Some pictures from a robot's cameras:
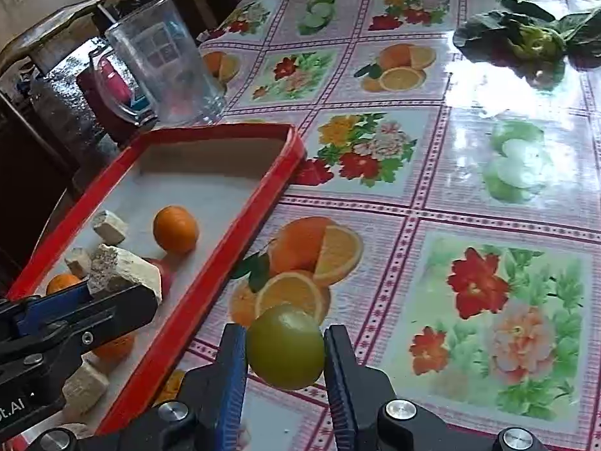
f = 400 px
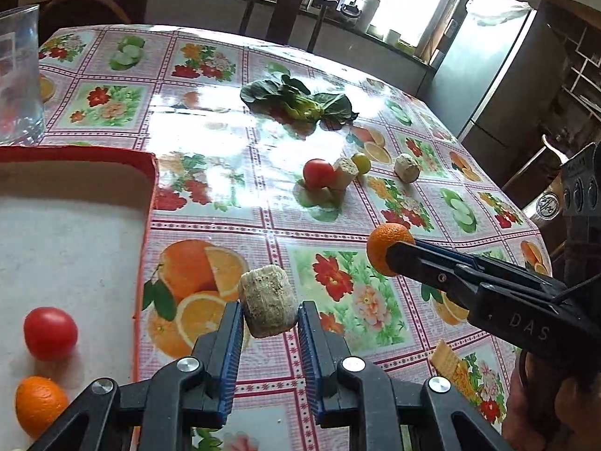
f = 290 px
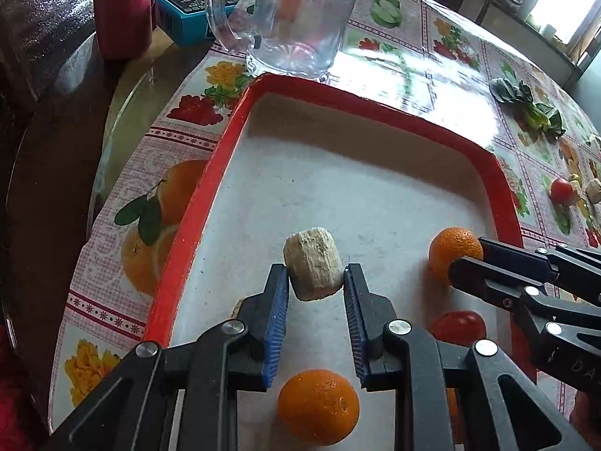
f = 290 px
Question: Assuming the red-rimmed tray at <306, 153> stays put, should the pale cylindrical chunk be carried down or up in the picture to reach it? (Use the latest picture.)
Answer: Up.

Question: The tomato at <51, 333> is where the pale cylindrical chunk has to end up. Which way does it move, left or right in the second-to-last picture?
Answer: Left.

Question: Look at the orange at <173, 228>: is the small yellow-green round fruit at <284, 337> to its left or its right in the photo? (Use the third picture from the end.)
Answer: Right.

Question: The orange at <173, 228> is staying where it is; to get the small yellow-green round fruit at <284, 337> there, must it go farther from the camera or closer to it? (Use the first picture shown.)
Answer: Farther.

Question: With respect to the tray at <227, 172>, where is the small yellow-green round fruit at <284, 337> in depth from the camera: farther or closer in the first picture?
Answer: Closer.

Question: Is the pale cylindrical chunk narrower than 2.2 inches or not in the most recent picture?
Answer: Yes.

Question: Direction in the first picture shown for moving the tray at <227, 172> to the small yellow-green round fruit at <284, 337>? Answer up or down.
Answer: Down.

